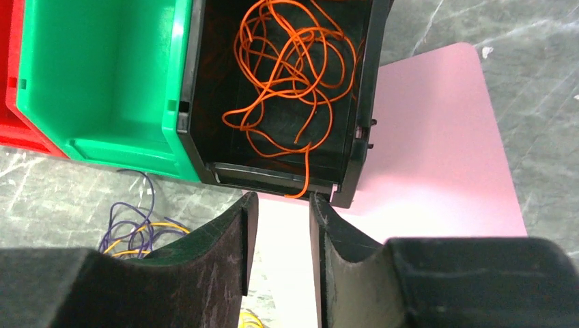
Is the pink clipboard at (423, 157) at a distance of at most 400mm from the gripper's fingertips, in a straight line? Yes
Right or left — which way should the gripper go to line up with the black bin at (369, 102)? Right
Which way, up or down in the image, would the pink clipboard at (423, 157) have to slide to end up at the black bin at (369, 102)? Up
